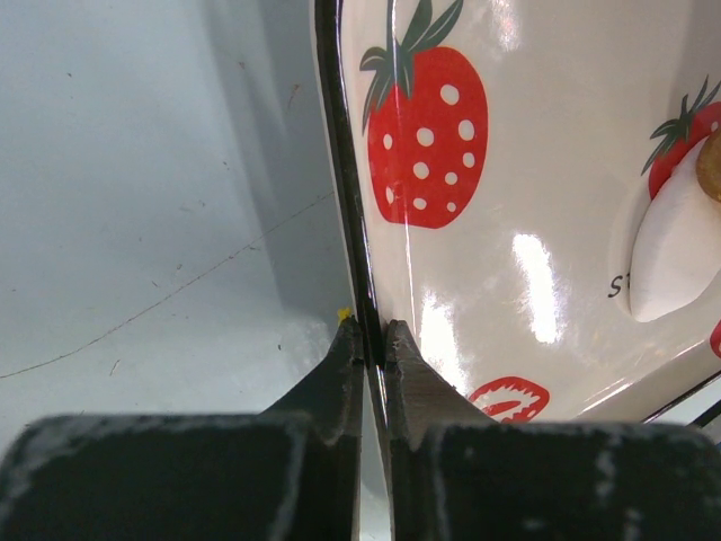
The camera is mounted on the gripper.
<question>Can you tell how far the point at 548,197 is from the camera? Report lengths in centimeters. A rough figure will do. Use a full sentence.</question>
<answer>The distance between the camera and the point at 548,197 comes out to 16 cm.</answer>
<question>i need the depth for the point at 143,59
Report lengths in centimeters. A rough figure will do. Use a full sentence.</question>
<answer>Relative to the camera, the point at 143,59 sits at a depth of 10 cm.</answer>
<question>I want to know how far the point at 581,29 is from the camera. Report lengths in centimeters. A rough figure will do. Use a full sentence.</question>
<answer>The depth of the point at 581,29 is 14 cm.</answer>
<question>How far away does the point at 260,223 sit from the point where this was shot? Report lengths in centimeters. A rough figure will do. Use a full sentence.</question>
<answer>The z-distance from the camera to the point at 260,223 is 13 cm.</answer>
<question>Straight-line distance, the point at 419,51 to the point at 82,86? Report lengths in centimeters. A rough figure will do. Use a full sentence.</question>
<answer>Measured point to point, the point at 419,51 and the point at 82,86 are 7 cm apart.</answer>
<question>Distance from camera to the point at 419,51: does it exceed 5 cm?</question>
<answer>Yes</answer>
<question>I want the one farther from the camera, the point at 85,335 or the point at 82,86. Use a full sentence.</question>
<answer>Depth comparison of the point at 85,335 and the point at 82,86: the farther is the point at 85,335.</answer>
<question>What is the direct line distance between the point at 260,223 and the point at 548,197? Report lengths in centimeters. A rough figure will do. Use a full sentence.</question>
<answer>The distance of the point at 260,223 from the point at 548,197 is about 10 cm.</answer>
